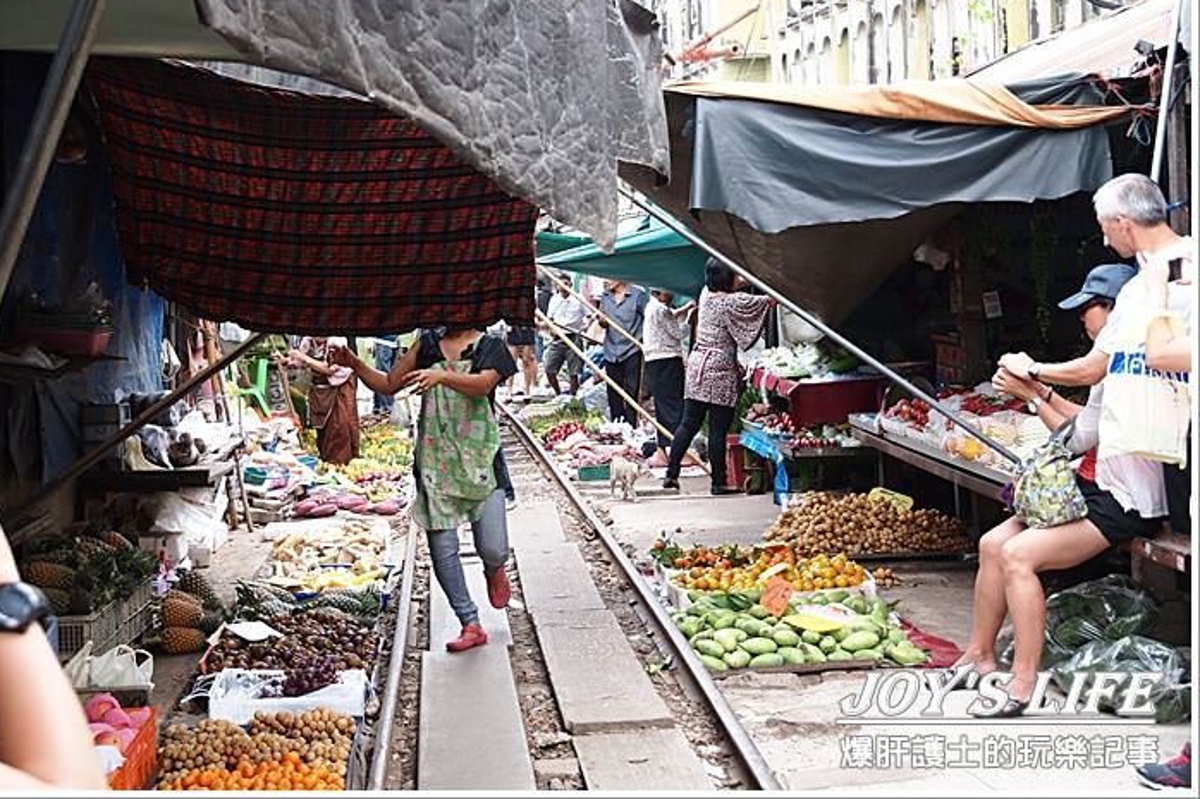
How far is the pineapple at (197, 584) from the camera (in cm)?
858.6
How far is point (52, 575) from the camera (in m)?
6.949
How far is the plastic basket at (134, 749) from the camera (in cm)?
510.5
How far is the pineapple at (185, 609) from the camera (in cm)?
780.5
